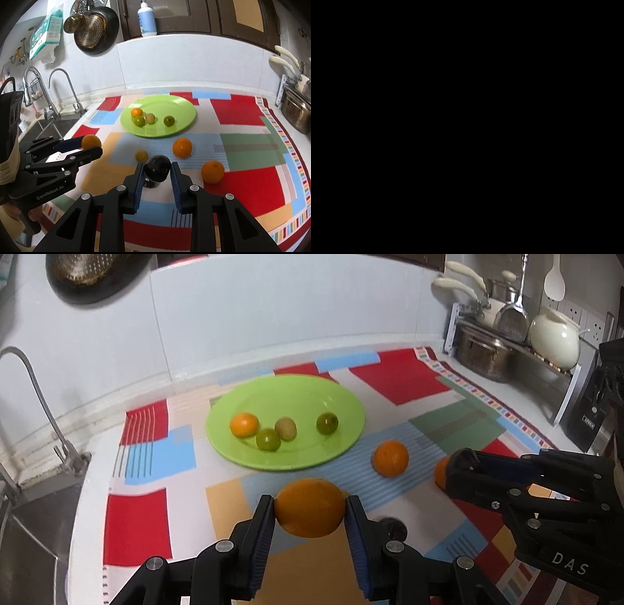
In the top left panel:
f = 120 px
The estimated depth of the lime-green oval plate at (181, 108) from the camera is 0.356 m.
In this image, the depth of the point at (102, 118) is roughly 0.393 m.
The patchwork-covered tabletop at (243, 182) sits 0.165 m from the camera.
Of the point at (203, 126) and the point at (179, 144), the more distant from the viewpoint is the point at (203, 126).
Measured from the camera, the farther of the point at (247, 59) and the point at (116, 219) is the point at (247, 59).
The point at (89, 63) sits 0.407 m from the camera.
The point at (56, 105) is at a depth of 0.591 m.
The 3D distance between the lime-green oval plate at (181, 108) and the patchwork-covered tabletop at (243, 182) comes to 0.267 m.
